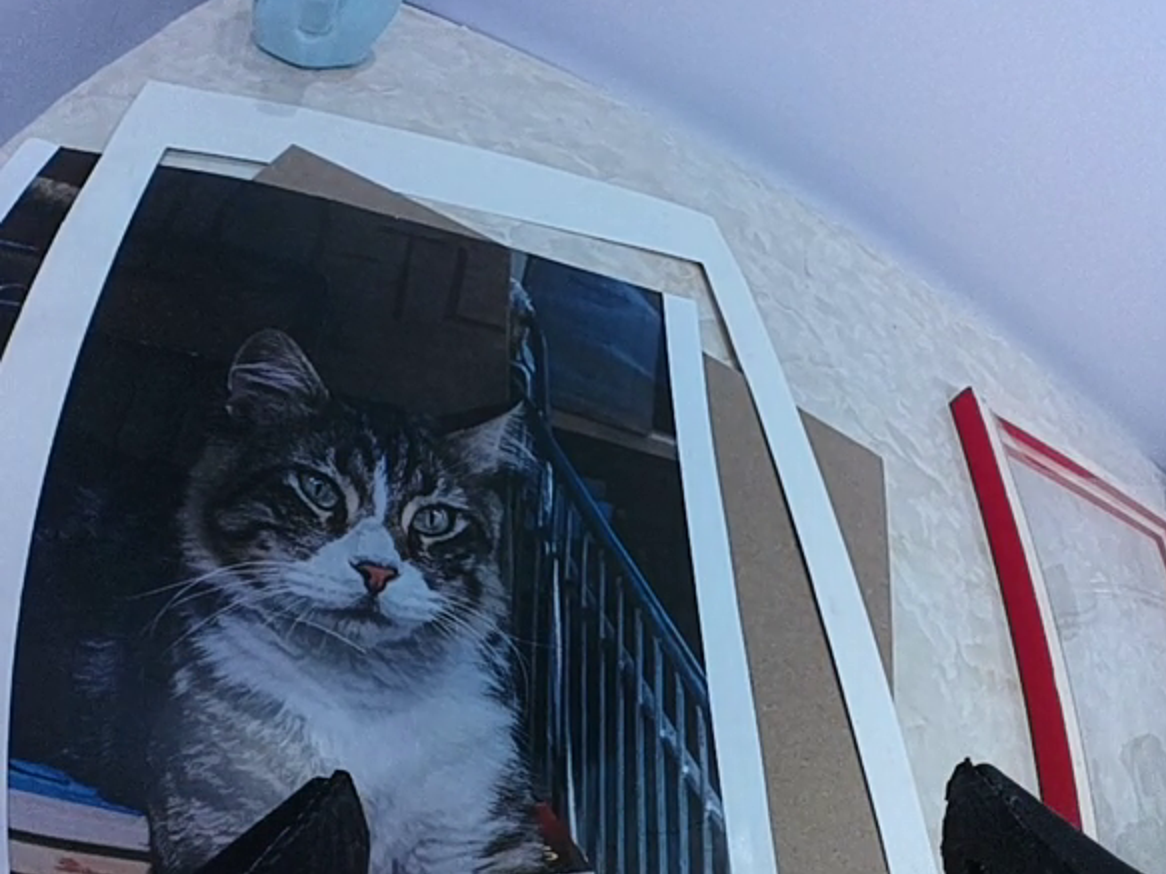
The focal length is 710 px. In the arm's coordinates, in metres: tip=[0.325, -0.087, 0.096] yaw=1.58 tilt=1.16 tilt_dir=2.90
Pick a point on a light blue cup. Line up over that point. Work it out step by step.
Light blue cup: pixel (309, 29)
Where the gripper would land: (480, 858)
Gap right in the picture ~ -0.142 m
Gap up in the picture ~ 0.304 m
Picture right, in the arm's axes = (cos(yaw), sin(yaw)) = (cos(1.58), sin(1.58)) = (-0.009, 1.000)
Picture up, in the arm's axes = (-sin(yaw), cos(yaw)) = (-1.000, -0.009)
Move = gap right * picture right + gap up * picture up = -0.142 * (-0.009, 1.000) + 0.304 * (-1.000, -0.009) = (-0.303, -0.145) m
Goal = tip + move = (0.325, -0.087) + (-0.303, -0.145) = (0.022, -0.232) m
Distance to move = sqrt((-0.303)**2 + (-0.145)**2) = 0.336 m
Already lined up (within 0.02 m)? 0.336 >= 0.02, so no
